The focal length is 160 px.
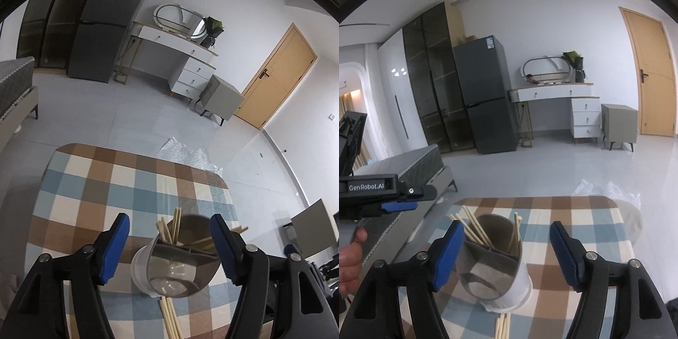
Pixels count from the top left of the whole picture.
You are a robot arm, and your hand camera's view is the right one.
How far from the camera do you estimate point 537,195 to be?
3.595 feet

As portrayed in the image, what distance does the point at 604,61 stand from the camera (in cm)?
149.7

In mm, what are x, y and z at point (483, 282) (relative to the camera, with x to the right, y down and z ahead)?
(-39, 173, 200)

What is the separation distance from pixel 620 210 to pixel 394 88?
2.947m

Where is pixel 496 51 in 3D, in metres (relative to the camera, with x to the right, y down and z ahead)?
(-0.123, -1.239, 1.343)

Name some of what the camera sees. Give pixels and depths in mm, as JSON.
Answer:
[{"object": "white utensil holder", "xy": [519, 284], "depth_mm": 188}, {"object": "grey bed", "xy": [412, 166], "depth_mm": 870}, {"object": "dark fridge", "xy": [485, 103], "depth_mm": 1650}]

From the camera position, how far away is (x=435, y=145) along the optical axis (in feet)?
3.694

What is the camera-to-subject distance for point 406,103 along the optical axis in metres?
1.897

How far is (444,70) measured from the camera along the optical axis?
1.598 metres

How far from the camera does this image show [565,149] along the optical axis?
171.8 centimetres

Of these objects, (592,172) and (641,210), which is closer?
(641,210)

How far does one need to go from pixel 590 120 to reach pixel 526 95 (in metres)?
0.751

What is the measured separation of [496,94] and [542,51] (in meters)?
0.936

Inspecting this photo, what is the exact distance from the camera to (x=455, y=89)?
67.04 inches

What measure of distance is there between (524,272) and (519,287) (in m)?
0.025

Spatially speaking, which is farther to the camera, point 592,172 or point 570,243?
point 592,172

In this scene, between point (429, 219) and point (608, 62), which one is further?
point (608, 62)

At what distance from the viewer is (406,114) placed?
1986 millimetres
